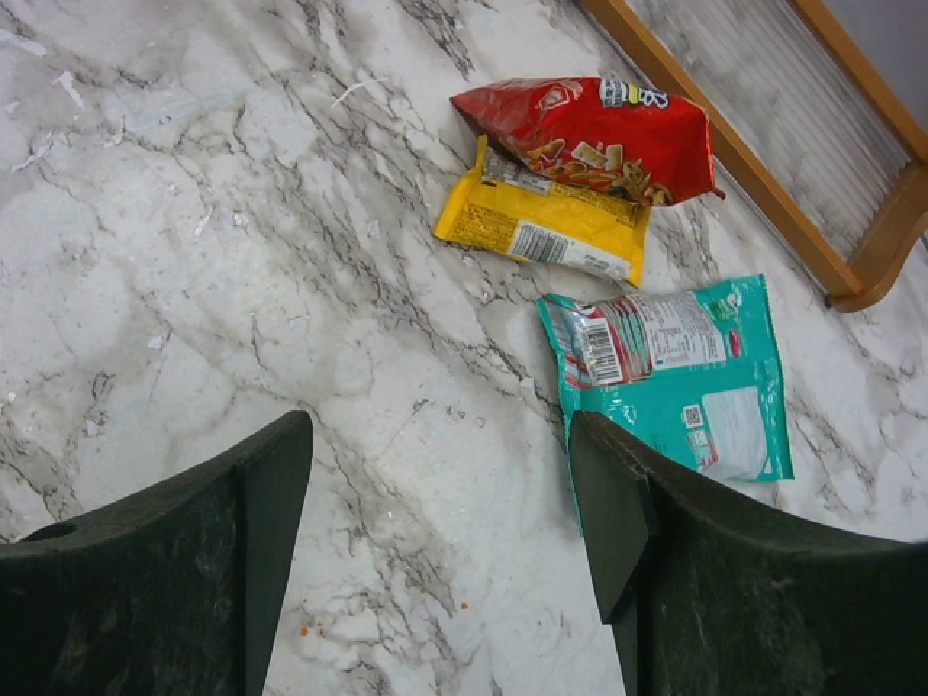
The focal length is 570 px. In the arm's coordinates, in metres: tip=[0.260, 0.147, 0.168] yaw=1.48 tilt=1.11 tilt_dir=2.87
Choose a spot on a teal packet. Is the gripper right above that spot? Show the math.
Teal packet: at (682, 377)
Going straight down, the gripper lands at: (344, 441)
Gap right in the image ≈ 0.184 m
Gap up in the image ≈ 0.036 m
Image right, in the arm's axes = (cos(yaw), sin(yaw)) = (cos(1.48), sin(1.48)) = (0.091, 0.996)
Image up, in the arm's axes = (-sin(yaw), cos(yaw)) = (-0.996, 0.091)
Move = gap right × image right + gap up × image up = 0.184 × (0.091, 0.996) + 0.036 × (-0.996, 0.091) = (-0.019, 0.187) m
New position = tip + move = (0.260, 0.147) + (-0.019, 0.187) = (0.241, 0.334) m
Distance to move = √((-0.019)² + 0.187²) = 0.188 m
Lined up (within 0.02 m)? 0.188 ≥ 0.02, so no
